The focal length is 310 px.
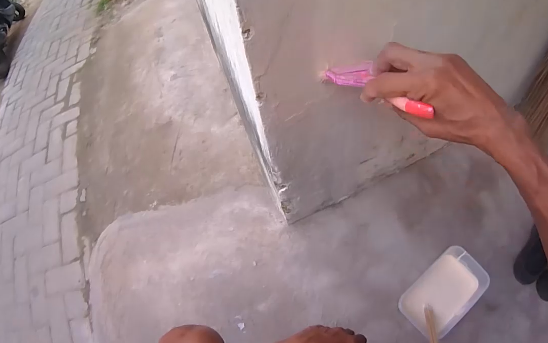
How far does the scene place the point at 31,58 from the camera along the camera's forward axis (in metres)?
1.775

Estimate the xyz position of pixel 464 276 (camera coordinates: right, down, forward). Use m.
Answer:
(0.436, 0.247, 0.597)

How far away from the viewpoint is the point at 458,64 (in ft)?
0.747

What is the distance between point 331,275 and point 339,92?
46.7 centimetres

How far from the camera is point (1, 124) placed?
1456 mm

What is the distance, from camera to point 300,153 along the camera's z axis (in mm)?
526

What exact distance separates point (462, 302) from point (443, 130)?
1.830 feet

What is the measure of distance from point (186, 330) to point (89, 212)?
0.883m

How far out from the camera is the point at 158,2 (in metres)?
1.724

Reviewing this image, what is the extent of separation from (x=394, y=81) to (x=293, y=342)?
290 millimetres

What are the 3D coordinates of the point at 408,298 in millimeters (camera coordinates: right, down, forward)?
(290, 280, 597)

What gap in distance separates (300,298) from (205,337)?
398mm

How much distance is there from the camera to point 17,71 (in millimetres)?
1733

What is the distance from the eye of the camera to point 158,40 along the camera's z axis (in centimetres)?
143.4

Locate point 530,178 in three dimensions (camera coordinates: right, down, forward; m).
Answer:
(0.219, 0.009, 0.202)

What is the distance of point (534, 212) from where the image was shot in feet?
0.691

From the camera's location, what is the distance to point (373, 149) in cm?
61.2

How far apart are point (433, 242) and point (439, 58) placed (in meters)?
0.608
